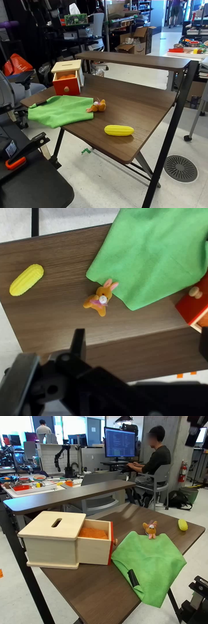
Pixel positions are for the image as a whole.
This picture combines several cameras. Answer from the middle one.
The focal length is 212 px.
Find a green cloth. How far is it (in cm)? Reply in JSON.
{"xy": [154, 254], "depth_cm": 44.0}
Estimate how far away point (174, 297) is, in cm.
49.8
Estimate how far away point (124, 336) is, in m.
0.549
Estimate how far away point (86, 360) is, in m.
0.580
